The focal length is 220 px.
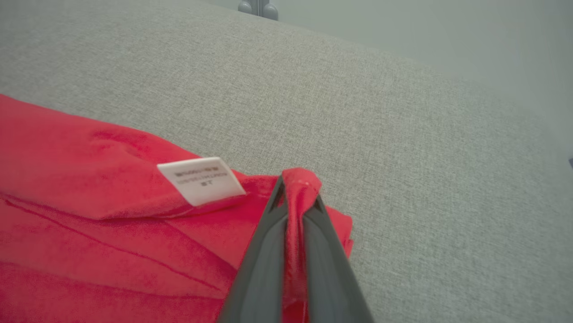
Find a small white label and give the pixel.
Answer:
[202, 181]

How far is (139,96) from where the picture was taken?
17.3 centimetres

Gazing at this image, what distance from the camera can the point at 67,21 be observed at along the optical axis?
22.2 cm

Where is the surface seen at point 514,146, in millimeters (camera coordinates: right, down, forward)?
(216, -14, 201)

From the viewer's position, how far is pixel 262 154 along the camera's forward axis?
0.158 metres

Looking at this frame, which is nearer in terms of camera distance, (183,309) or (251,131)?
(183,309)

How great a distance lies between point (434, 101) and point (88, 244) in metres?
0.290

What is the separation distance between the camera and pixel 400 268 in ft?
0.427

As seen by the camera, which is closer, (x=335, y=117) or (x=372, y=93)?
(x=335, y=117)

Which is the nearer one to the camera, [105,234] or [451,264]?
[105,234]

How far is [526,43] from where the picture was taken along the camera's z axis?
430 millimetres

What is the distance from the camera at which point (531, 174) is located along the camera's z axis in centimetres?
18.6

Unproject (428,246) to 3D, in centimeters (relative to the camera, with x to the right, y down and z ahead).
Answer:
(9.1, 5.4, 13.9)

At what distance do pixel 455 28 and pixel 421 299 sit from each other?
57.5cm

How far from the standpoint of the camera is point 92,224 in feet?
0.376

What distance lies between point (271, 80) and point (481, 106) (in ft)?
0.728

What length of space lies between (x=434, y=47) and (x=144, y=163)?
2.068 feet

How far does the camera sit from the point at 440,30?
1.553 feet
